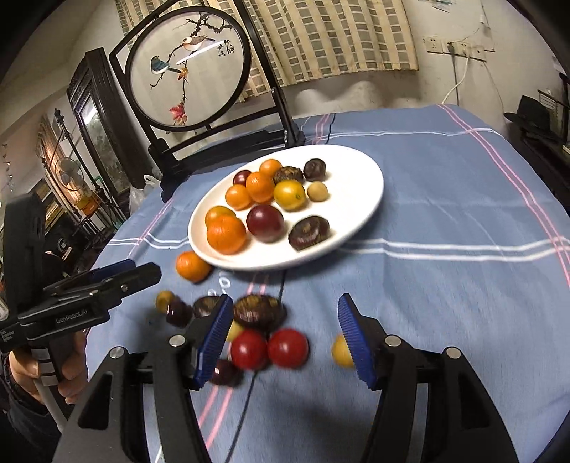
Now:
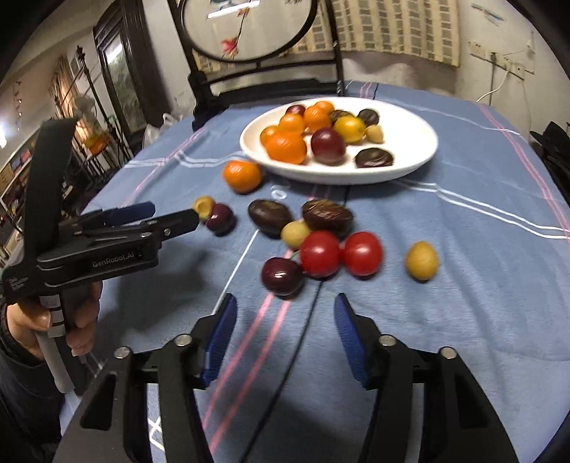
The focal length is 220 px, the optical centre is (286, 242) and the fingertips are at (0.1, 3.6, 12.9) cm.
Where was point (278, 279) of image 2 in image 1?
[216, 374]
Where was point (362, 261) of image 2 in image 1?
[286, 357]
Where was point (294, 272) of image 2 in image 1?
[230, 366]
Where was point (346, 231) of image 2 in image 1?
[274, 326]
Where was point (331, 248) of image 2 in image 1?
[256, 347]
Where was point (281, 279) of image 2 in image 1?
[219, 374]
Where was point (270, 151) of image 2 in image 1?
[209, 241]
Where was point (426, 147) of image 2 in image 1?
[371, 197]
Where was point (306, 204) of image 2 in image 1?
[235, 304]
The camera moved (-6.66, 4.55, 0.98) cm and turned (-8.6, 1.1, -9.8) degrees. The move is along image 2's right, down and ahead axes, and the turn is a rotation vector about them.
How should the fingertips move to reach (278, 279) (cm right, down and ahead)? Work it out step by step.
Match in image 1: (216, 374)
Lens distortion: too large to triangulate
Depth ≈ 13.8 cm
Right of the camera = (x - centre x) * depth / focal length = (278 - 286) * 13.8 / 220 = -0.5 cm
Down from the camera = (y - centre y) * depth / focal length = (279 - 242) * 13.8 / 220 = 2.3 cm
From the fingertips = (right, down, depth) - fingertips = (-0.5, 2.3, 13.8) - (0.1, 3.6, 12.9) = (-0.6, -1.3, 0.9) cm
If I closed now, would that point be between the fingertips? maybe
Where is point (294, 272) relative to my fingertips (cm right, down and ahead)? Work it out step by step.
Match in image 1: (230, 366)
Lens distortion: too large to triangulate
Depth ≈ 14.1 cm
Right of the camera = (x - centre x) * depth / focal length = (294 - 286) * 14.1 / 220 = 0.5 cm
Down from the camera = (y - centre y) * depth / focal length = (272 - 242) * 14.1 / 220 = 1.9 cm
From the fingertips = (right, down, depth) - fingertips = (0.5, 1.9, 14.1) - (0.1, 3.6, 12.9) = (0.4, -1.7, 1.2) cm
If I closed now, would that point be between the fingertips? no
